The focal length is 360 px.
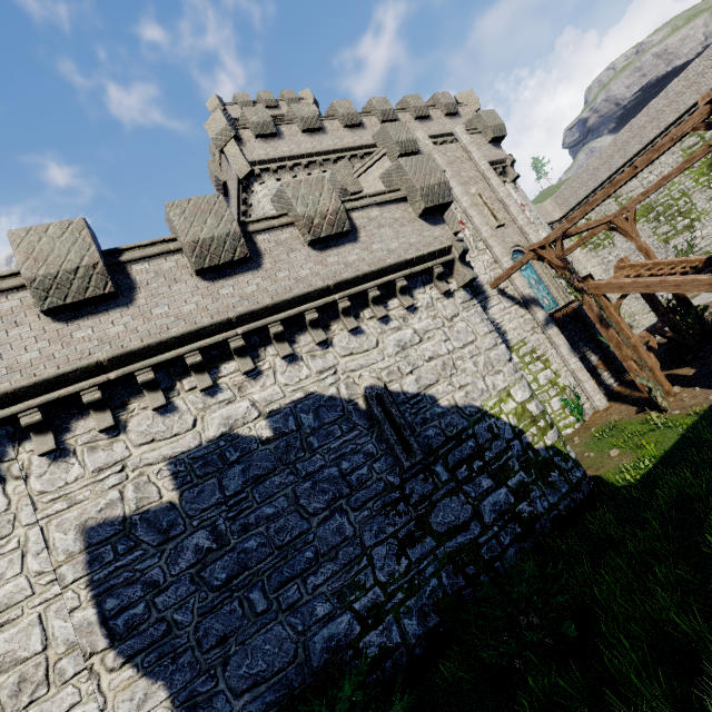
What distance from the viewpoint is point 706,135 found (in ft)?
94.7

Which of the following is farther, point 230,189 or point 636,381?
point 230,189

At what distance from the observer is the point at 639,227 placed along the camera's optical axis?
115 ft

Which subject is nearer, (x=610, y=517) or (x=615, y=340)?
(x=610, y=517)

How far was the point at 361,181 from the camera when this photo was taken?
63.5ft

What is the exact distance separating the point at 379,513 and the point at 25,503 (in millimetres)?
6929

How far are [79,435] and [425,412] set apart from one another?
783 centimetres

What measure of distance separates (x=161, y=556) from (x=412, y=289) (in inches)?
356

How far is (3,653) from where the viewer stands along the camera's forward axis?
5.77 meters

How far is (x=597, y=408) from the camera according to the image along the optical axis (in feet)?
54.6

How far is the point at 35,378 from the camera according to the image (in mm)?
6766

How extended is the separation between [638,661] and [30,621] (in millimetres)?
9510

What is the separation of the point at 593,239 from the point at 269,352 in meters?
42.7

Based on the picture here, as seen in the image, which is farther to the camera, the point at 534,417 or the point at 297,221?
the point at 534,417

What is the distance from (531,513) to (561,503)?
110 centimetres

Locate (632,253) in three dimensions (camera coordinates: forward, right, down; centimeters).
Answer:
(3616, 2808, -1045)

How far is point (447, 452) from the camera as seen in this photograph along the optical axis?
9.42 m

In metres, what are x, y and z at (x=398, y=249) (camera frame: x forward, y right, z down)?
(10.72, 1.29, -3.20)

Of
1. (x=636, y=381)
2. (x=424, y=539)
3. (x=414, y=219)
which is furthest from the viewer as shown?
(x=636, y=381)

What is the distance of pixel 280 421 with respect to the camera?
841 cm

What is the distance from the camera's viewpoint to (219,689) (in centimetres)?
643

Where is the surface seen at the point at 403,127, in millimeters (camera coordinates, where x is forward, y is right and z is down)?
(18438, 2449, -11840)

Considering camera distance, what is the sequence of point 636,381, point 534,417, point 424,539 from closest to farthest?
point 424,539
point 534,417
point 636,381
